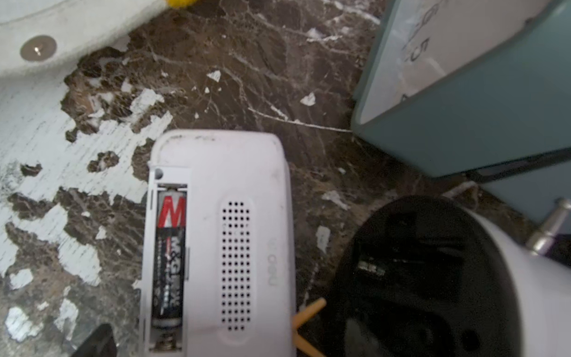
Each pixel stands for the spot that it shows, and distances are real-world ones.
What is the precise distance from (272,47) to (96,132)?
0.342 feet

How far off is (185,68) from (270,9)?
6.1 cm

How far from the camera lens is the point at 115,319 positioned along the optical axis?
0.421 feet

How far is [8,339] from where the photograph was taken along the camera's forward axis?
115 millimetres

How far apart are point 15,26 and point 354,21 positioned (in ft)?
0.58

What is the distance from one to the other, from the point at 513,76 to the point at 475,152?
0.04 meters

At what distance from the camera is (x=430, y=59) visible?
0.496 ft

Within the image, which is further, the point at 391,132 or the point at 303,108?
the point at 303,108

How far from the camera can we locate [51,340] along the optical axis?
12.0 centimetres

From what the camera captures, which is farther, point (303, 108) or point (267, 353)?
point (303, 108)

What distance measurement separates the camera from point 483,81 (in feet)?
0.33

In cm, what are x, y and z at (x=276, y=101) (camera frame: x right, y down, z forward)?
(-0.6, -3.9, 17.0)

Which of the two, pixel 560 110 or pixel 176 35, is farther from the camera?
pixel 176 35

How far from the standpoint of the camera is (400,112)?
0.419 feet

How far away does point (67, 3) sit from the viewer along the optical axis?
4.47 inches

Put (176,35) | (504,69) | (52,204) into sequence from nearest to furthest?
(504,69) → (52,204) → (176,35)

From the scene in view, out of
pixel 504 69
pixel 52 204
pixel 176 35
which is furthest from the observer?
pixel 176 35

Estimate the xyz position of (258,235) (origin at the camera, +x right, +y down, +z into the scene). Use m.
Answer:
(-0.010, 0.019, 0.111)

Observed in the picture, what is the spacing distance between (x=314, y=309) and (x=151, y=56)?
0.453 feet

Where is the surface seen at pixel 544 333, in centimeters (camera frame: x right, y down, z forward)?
(5.9, 3.3, 8.7)

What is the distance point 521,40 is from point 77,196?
16.6 cm

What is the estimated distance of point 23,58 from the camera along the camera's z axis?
106 mm

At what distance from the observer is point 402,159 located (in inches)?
6.15
